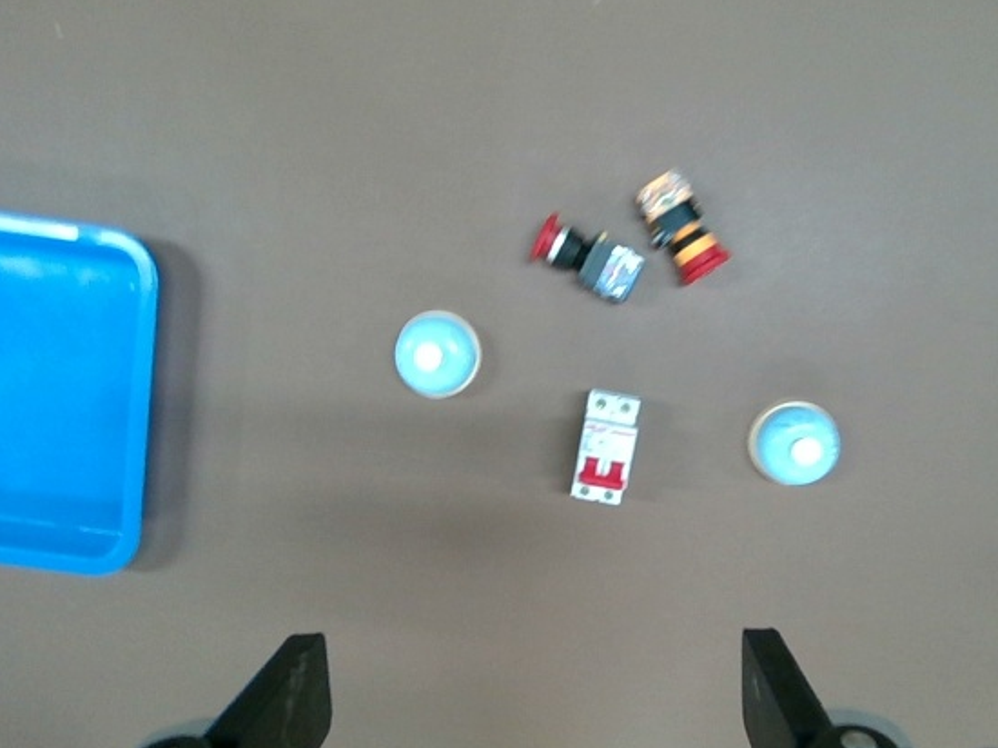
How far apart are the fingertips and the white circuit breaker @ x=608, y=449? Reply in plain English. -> 32 centimetres, roughly.
